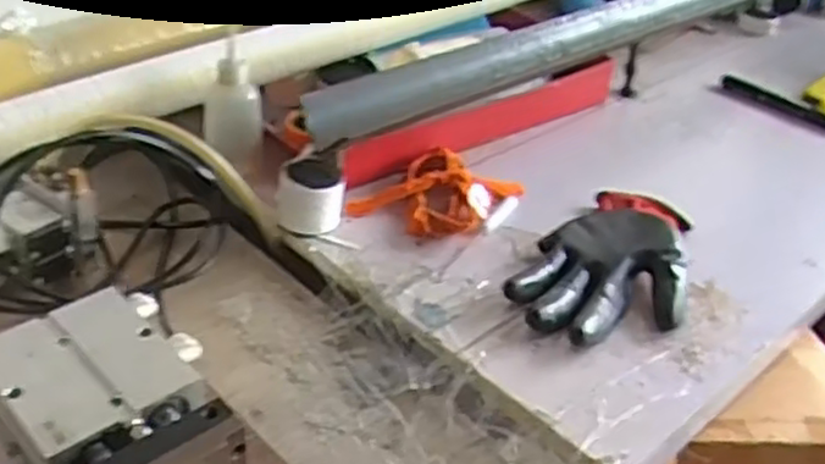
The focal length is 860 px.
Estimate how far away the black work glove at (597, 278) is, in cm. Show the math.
Edge pixels: (502, 285), (686, 284)
Actual span ≈ 14.4 cm
Span in pixels = √((686 - 502)² + (285 - 284)²) = 184 px
Depth = focal length · actual span / span in pixels = 860 · 14.4 / 184 = 67.3 cm
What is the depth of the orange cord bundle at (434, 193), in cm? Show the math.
Edge pixels: (345, 213), (523, 187)
Actual span ≈ 15.3 cm
Span in pixels = √((523 - 345)² + (213 - 187)²) = 180 px
Depth = focal length · actual span / span in pixels = 860 · 15.3 / 180 = 73.1 cm
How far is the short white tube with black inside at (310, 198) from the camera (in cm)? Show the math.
Edge pixels: (310, 155), (309, 235)
Actual span ≈ 6.4 cm
Span in pixels = √((310 - 309)² + (235 - 155)²) = 80 px
Depth = focal length · actual span / span in pixels = 860 · 6.4 / 80 = 68.8 cm
